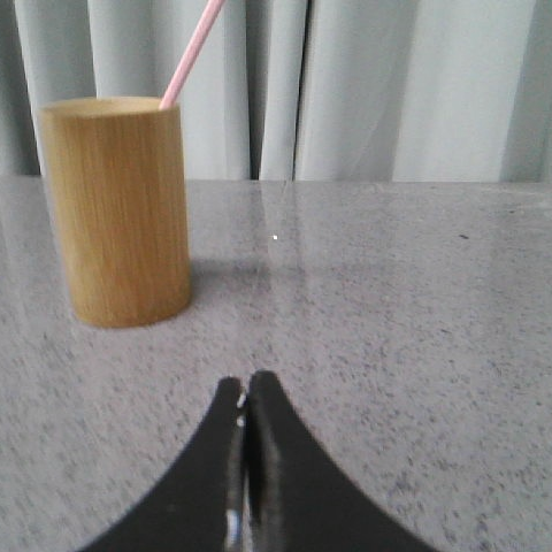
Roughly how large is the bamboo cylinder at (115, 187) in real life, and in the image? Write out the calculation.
Real span: about 14.7 cm
Edges: (108, 98), (127, 325)
Span in pixels = sqrt((127 - 108)^2 + (325 - 98)^2) = 228 px
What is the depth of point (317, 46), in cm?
61.8
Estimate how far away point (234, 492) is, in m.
0.074
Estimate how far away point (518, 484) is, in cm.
22.7
